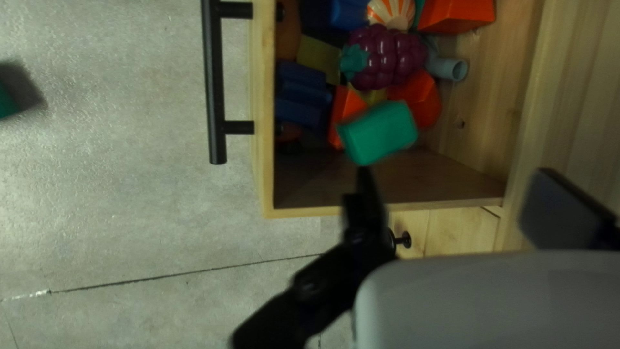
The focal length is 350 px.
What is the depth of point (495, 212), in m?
0.224
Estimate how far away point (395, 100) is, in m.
0.286
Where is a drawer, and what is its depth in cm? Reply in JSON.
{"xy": [262, 116], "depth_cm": 18.3}
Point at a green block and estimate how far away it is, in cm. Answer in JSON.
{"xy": [379, 134], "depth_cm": 24.7}
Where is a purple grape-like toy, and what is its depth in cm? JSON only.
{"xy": [390, 57], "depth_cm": 25.9}
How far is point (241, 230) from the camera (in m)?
0.354
